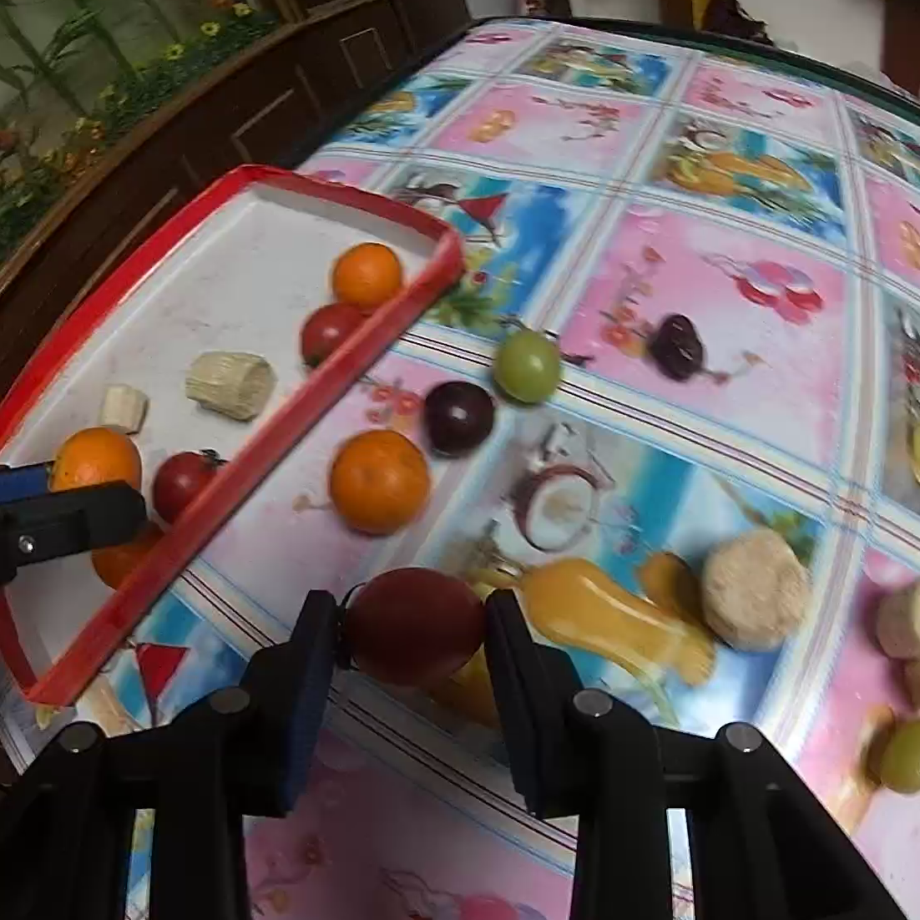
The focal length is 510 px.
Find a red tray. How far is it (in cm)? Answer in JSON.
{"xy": [280, 429], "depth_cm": 19.7}
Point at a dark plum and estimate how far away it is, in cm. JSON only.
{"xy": [459, 417], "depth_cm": 17.8}
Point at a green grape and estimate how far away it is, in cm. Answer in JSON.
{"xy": [526, 366], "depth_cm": 17.9}
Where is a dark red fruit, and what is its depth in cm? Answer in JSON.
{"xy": [415, 627], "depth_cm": 10.9}
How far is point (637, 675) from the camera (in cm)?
14.1
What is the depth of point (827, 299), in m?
0.170
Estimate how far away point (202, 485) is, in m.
0.192
